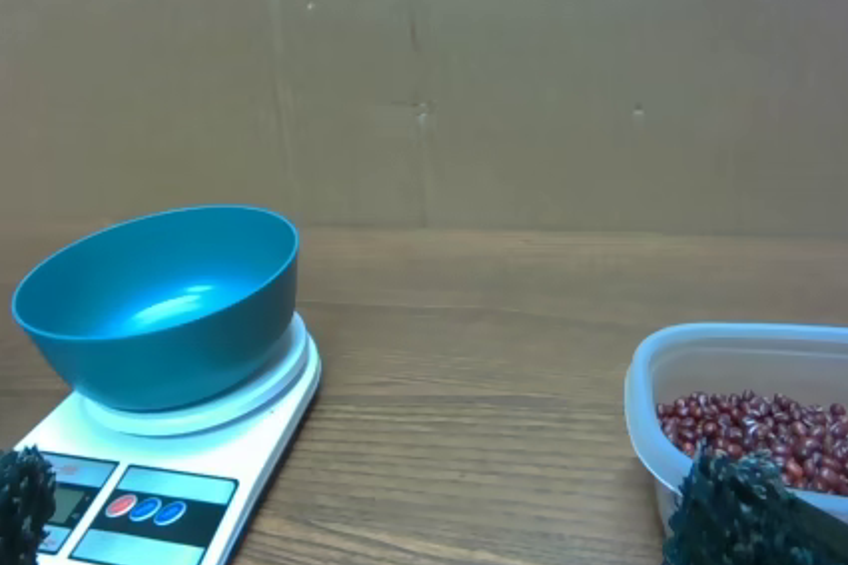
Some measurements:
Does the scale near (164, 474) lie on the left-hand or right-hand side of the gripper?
left

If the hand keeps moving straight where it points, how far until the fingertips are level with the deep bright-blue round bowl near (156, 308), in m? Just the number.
0.323

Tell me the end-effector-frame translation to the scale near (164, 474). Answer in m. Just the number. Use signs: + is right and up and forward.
[-0.109, -0.177, 0.187]

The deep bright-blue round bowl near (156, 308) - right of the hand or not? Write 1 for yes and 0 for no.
0

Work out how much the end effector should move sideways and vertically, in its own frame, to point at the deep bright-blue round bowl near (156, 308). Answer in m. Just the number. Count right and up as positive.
[-0.152, -0.155]

